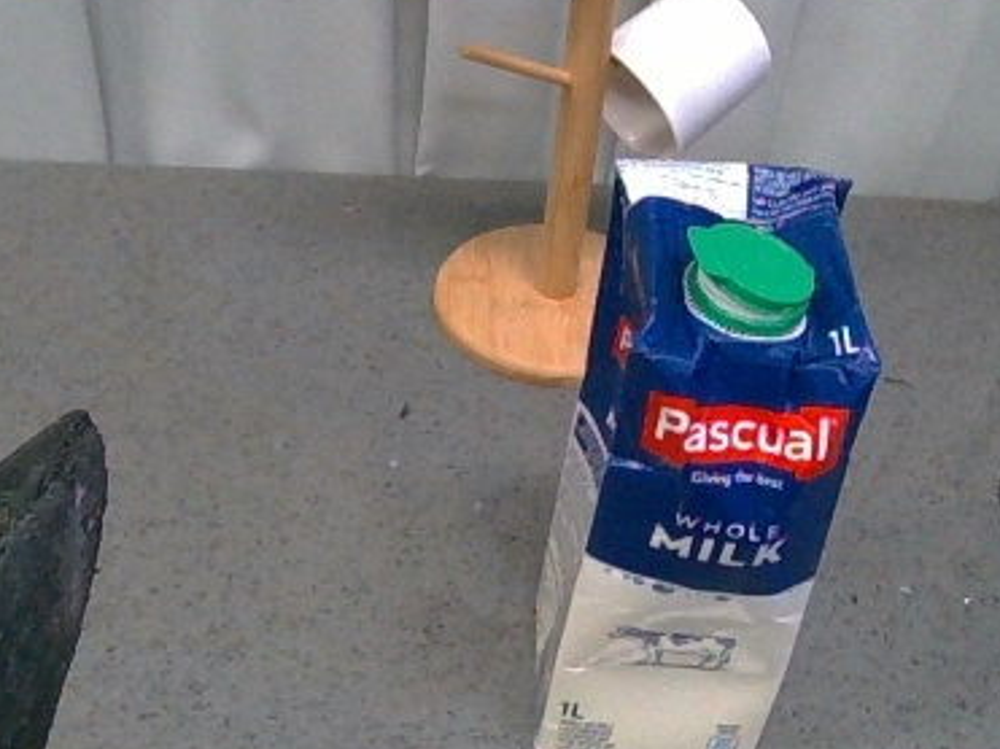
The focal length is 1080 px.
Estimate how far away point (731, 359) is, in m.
0.268
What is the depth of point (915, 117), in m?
0.685
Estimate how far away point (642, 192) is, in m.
0.303
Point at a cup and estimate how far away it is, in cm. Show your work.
Position in the image: (691, 57)
Opposite edges: (609, 122), (747, 10)
Span in pixels = √((747 − 609)² + (122 − 10)²) = 178 px
True span ≈ 8.4 cm
Distance from the camera = focal length × true span / span in pixels = 1080 × 8.4 / 178 = 51.0 cm
